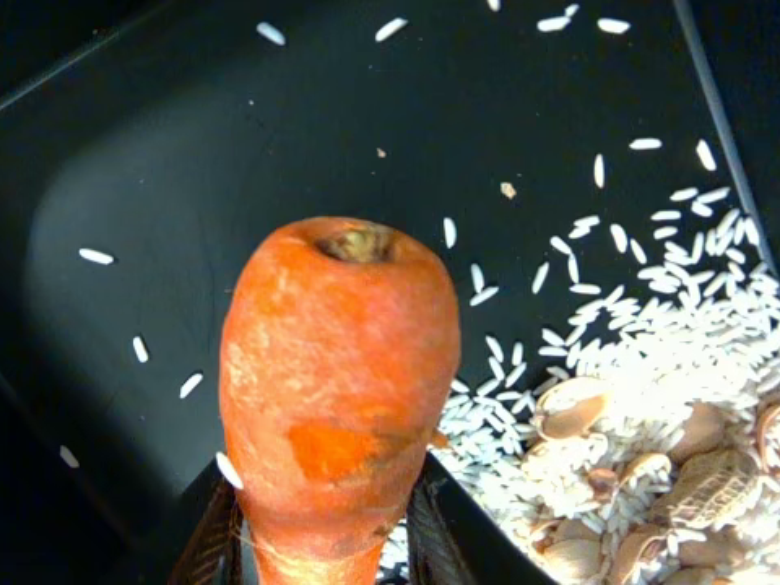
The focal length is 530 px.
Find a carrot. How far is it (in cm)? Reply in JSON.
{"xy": [340, 340], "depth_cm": 6.7}
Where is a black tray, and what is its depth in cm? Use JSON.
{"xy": [195, 135], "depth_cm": 10.7}
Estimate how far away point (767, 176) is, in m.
0.11
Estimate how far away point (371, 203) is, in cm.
11.3
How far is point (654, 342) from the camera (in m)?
0.12
